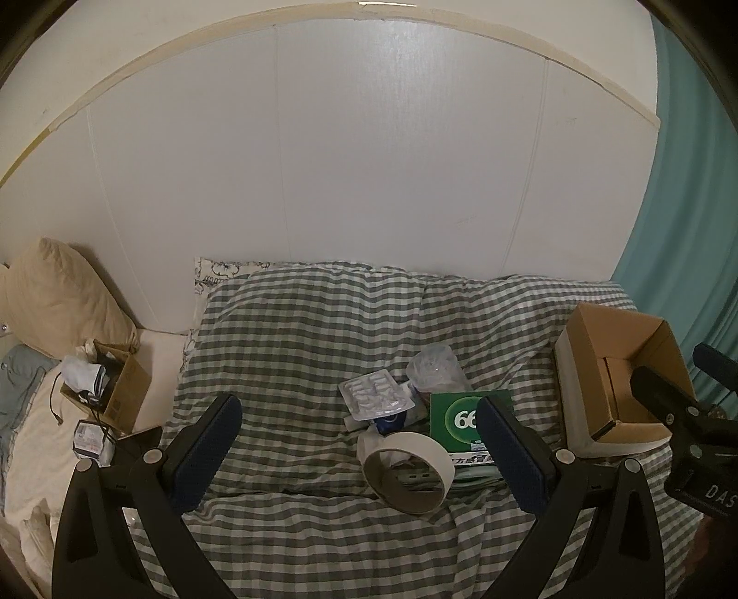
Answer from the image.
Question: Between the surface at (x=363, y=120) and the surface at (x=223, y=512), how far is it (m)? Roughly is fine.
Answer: 0.52 meters

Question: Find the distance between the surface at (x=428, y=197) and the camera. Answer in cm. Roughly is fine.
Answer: 41 centimeters

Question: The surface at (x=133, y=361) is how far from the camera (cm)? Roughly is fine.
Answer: 44 centimeters

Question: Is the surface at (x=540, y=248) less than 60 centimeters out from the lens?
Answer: yes

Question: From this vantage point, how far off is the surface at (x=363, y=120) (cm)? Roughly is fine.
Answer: 33 centimeters

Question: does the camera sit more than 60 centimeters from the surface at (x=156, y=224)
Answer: no

